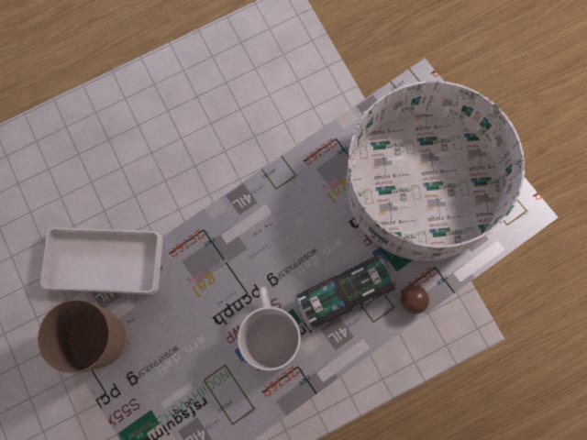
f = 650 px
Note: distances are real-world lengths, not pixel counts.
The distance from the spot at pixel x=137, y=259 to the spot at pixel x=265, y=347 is 23 centimetres.
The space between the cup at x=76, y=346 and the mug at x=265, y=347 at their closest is 16 centimetres.
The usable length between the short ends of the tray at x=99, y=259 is 16 centimetres.
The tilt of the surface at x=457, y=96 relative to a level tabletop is 90°.
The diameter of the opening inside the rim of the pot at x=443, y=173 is 22 centimetres.
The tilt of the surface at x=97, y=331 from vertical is 90°.
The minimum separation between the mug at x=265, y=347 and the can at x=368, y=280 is 1 centimetre.
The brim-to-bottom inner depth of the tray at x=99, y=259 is 2 centimetres.
